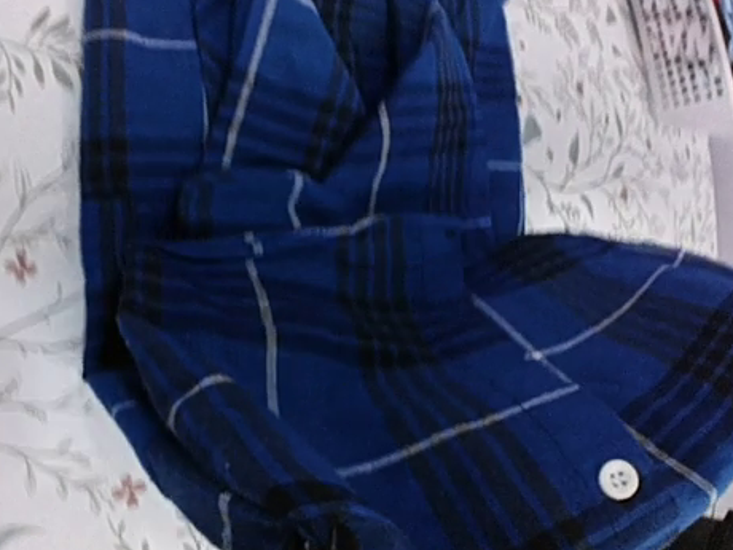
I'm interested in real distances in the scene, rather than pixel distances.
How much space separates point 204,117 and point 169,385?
0.121 meters

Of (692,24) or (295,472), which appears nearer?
(295,472)

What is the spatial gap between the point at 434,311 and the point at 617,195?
297 millimetres

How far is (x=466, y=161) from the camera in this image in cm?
29.3

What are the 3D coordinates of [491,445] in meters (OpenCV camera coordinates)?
(0.041, 0.055, 0.167)

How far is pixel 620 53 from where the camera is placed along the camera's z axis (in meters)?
0.472

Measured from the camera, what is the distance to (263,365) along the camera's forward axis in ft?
0.583

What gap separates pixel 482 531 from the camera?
143 millimetres

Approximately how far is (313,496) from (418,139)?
19.6 centimetres

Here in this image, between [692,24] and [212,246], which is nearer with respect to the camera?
[212,246]

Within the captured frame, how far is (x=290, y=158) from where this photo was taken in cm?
23.3

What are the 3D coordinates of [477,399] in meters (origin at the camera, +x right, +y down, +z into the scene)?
(0.039, 0.044, 0.186)

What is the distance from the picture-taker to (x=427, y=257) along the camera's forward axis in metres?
0.248

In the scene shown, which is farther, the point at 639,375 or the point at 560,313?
the point at 560,313

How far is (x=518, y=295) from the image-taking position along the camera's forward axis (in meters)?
0.248

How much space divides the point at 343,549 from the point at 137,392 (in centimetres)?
12.0

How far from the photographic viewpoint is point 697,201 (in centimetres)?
58.6
